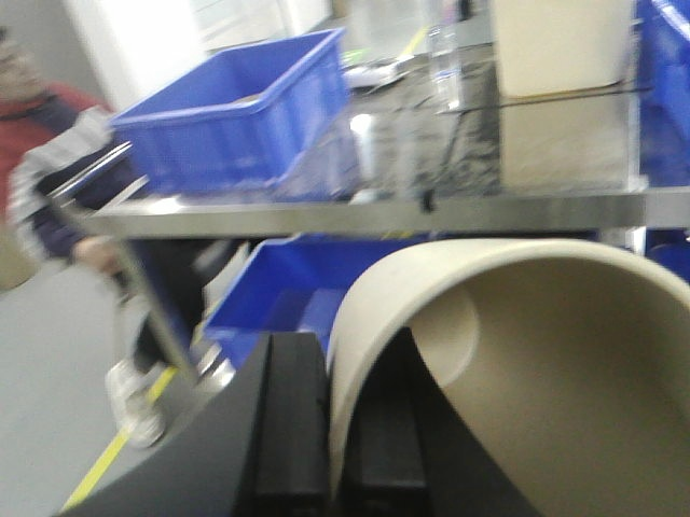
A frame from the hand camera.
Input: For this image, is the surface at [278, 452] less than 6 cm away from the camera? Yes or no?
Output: no
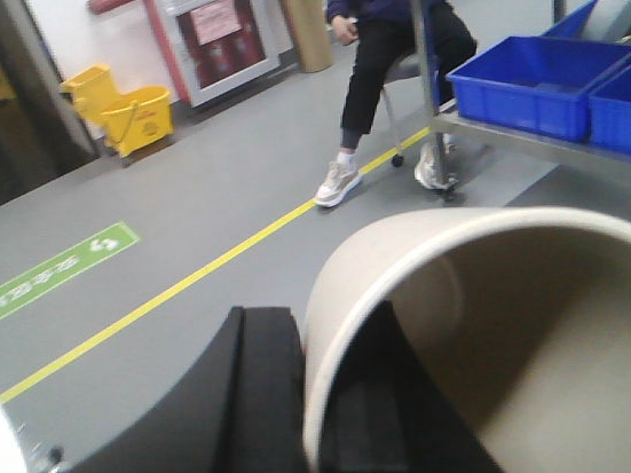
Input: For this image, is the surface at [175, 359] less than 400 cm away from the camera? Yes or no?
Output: yes
